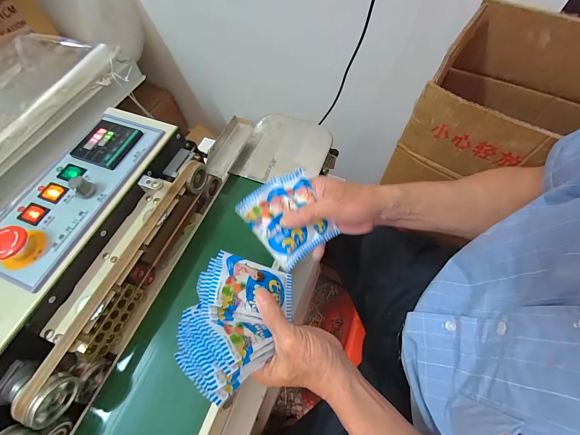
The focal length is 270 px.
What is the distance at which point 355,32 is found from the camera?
2.626 feet

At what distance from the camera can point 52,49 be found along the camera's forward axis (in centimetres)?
87.3

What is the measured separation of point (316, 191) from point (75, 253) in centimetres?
30.1

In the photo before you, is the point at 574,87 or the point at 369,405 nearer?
the point at 369,405

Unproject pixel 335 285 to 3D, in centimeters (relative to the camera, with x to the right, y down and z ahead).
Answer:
(20.5, 30.6, 123.5)

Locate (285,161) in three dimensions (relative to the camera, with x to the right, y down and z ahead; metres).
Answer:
(-0.008, -0.102, 0.498)

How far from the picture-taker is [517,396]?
19.1 centimetres

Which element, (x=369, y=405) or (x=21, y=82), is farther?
(x=21, y=82)

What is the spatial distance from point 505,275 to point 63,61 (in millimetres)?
1299

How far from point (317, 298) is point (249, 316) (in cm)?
95.4

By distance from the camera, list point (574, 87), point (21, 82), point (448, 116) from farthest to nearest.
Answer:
point (21, 82) → point (574, 87) → point (448, 116)

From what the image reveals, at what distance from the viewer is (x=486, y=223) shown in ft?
1.12

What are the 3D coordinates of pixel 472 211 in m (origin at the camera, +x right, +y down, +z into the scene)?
(0.224, -0.007, 0.336)

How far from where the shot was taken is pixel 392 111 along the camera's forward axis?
83.6cm

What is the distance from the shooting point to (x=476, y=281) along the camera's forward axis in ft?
1.02

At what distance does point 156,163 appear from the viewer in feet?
1.32

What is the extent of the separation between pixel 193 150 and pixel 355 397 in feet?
1.32

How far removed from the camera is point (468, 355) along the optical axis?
0.28 meters

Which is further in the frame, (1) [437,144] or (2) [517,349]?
(1) [437,144]

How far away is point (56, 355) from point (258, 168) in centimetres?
36.0

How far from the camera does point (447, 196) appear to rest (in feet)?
1.10

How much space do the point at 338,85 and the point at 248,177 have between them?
740 mm

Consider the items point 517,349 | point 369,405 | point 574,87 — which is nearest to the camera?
point 517,349
